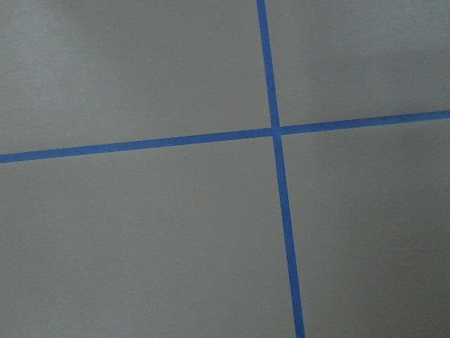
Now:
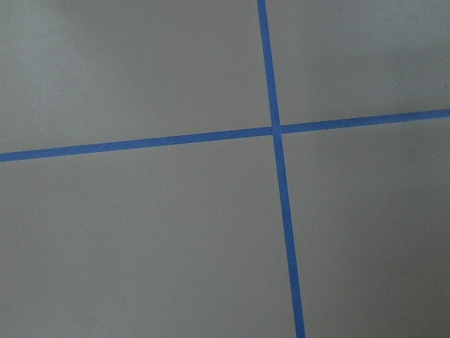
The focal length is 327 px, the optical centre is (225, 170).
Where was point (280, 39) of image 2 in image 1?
[279, 40]
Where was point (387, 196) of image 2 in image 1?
[386, 197]
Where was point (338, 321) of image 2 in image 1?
[338, 322]
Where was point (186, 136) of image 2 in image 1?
[186, 138]
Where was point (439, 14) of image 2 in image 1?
[438, 15]
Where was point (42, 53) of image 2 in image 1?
[43, 54]
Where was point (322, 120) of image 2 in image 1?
[321, 121]
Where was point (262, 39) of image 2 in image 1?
[262, 40]
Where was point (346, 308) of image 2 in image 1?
[346, 309]
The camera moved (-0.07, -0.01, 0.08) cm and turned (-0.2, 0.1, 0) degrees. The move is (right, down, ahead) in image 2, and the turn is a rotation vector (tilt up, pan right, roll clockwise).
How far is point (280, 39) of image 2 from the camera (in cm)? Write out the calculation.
In image 1: (279, 40)
Lens distortion: small
With the camera's turn undone = (279, 40) rotated by (0.2, -0.1, 0) degrees = (278, 39)
Disparity in x = 278 - 280 = -2 px, too small to triangulate
Depth ~ 39.0 cm
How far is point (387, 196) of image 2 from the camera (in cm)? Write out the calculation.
In image 1: (386, 197)
Lens distortion: small
With the camera's turn undone = (386, 197) rotated by (0.2, -0.1, 0) degrees = (385, 196)
Disparity in x = 385 - 387 = -2 px, too small to triangulate
Depth ~ 37.3 cm
